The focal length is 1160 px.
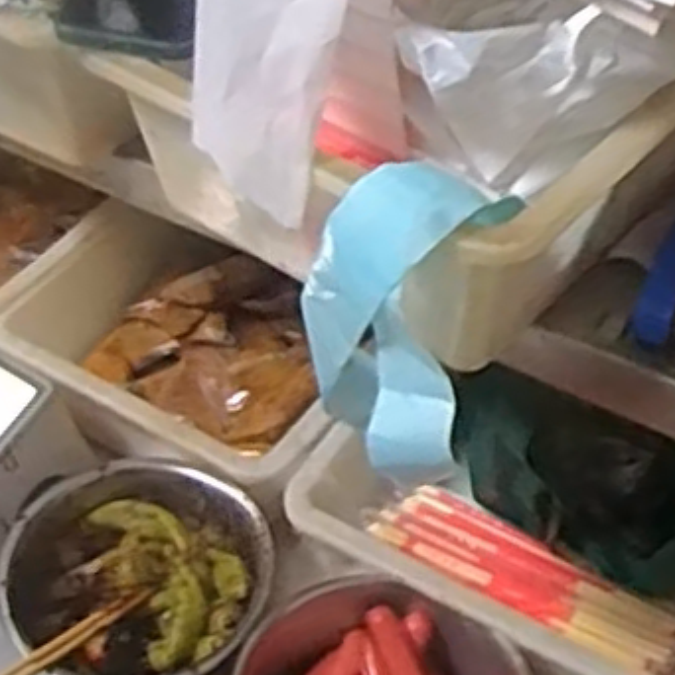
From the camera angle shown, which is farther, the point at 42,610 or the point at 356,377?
the point at 42,610

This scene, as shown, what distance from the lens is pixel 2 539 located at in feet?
2.695

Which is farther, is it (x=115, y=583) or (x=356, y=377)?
(x=115, y=583)

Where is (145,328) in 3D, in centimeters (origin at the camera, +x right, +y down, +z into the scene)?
(-16.5, -0.8, 98.5)

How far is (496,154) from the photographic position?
560mm

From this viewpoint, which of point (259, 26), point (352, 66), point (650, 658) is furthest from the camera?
point (650, 658)

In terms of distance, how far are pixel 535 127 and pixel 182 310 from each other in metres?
0.464

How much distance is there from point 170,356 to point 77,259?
11.2 centimetres

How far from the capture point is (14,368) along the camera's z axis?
0.846 metres

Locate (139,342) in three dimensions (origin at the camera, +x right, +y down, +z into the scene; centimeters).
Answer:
(-17.0, 0.4, 98.2)

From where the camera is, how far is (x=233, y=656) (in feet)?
2.487

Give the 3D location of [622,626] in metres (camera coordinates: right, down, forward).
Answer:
(0.184, 0.187, 0.772)

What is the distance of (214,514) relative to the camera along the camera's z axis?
84.4 cm

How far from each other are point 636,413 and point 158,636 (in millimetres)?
371

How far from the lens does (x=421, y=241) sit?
1.570ft

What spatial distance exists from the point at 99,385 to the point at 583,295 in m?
0.374

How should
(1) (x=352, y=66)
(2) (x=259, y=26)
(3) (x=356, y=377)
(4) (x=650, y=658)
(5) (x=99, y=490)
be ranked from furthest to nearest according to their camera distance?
(5) (x=99, y=490)
(4) (x=650, y=658)
(3) (x=356, y=377)
(1) (x=352, y=66)
(2) (x=259, y=26)

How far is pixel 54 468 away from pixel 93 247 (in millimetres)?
201

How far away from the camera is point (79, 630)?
794mm

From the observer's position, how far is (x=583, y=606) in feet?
2.558

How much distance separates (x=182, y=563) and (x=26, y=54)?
38.0 cm

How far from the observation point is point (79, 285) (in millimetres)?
934

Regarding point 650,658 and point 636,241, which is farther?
point 650,658
